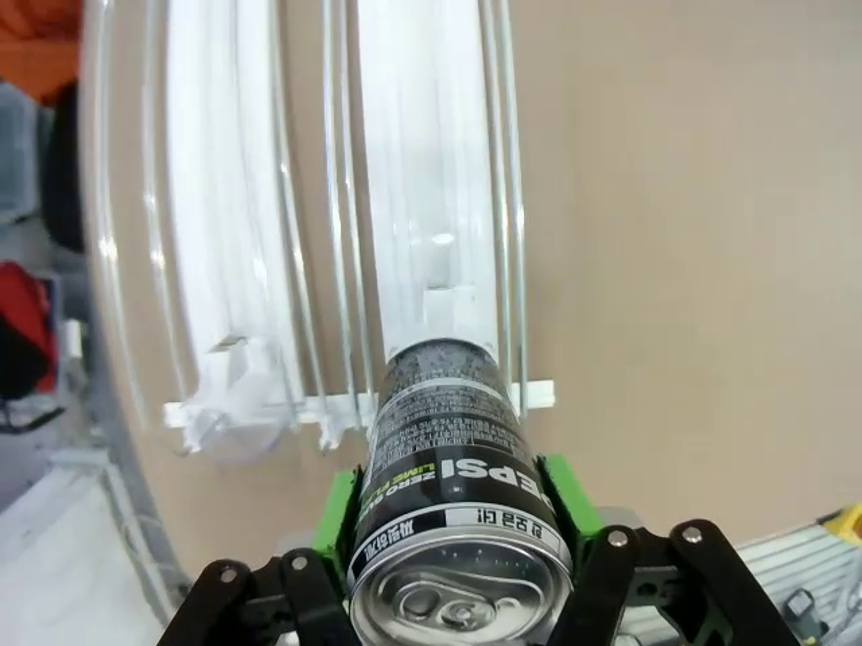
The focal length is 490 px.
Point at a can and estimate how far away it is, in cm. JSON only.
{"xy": [462, 559], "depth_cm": 9.2}
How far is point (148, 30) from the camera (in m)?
0.216
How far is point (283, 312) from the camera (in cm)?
26.6
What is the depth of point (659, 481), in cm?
31.3
